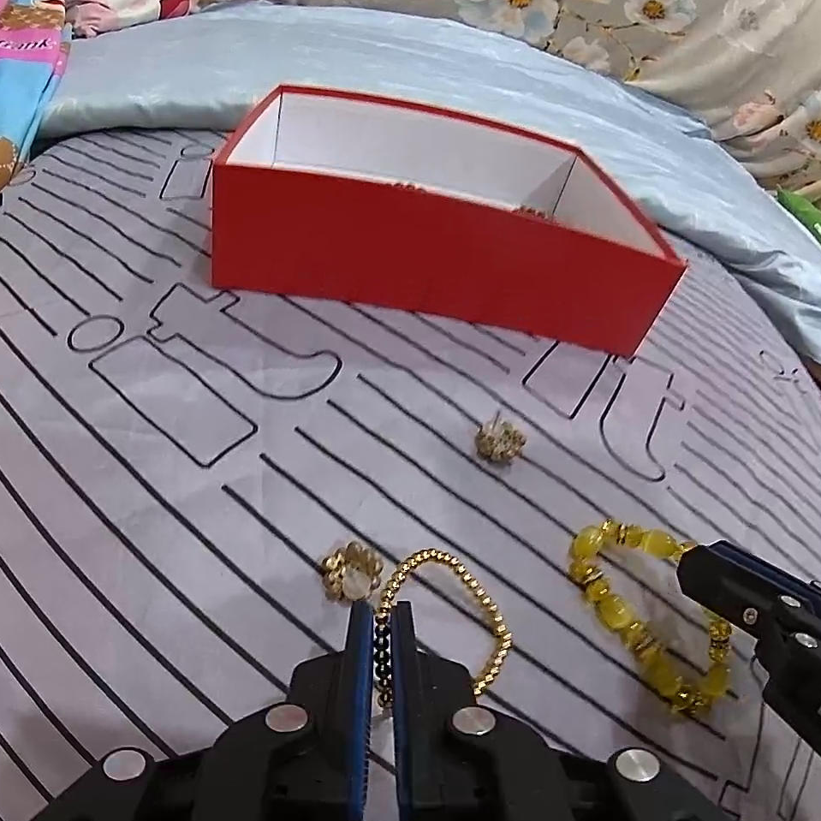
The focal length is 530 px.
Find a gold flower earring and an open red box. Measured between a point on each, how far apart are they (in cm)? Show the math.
Gold flower earring: pixel (349, 568), depth ≈ 16.5 cm
Open red box: pixel (424, 264), depth ≈ 22.4 cm
Offset across the image ≈ 12.9 cm
Depth offset = 22.4 - 16.5 = 5.9 cm
Distance = √(offset across the image² + depth offset²) = √(12.9² + 5.9²) = 14.2 cm
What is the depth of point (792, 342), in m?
0.481
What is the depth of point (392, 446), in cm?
19.8
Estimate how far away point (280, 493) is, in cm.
17.6
